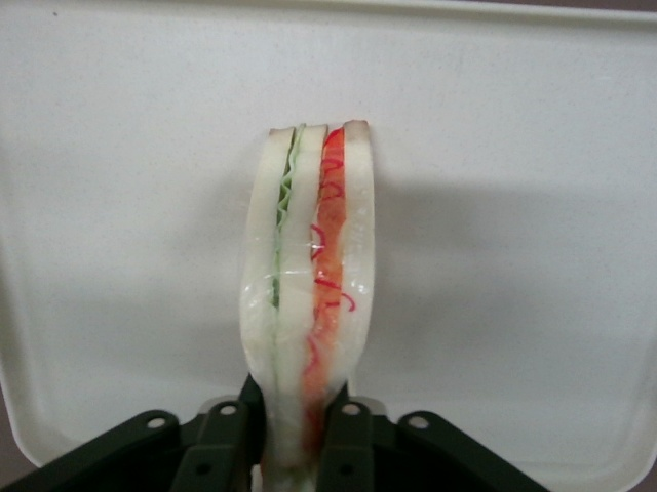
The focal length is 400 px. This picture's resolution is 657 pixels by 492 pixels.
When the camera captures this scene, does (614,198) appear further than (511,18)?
Yes

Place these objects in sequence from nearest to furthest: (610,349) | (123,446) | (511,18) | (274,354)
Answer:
(123,446) → (274,354) → (511,18) → (610,349)

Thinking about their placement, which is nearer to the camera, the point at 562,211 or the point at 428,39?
the point at 428,39

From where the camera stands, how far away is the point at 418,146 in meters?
0.19

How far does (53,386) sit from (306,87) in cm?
22.2

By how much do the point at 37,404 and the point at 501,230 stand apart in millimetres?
281

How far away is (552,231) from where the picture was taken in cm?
20.0

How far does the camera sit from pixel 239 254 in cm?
20.6

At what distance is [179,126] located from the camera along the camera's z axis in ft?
0.61

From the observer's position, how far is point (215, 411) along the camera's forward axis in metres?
0.12

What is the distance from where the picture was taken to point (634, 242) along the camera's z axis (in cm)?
20.1

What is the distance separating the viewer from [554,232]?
0.20m

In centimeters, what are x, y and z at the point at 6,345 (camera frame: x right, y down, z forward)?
(-18.2, 5.3, 22.3)

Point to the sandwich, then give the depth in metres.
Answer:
(308, 255), 0.131 metres

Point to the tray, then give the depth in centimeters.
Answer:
(535,255), 20.4 centimeters

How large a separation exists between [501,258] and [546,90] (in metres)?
0.08

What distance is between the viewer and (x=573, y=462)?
0.25 metres

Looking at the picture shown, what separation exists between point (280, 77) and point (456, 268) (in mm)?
127

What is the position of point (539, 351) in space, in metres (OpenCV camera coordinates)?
(0.117, 0.056, 0.222)
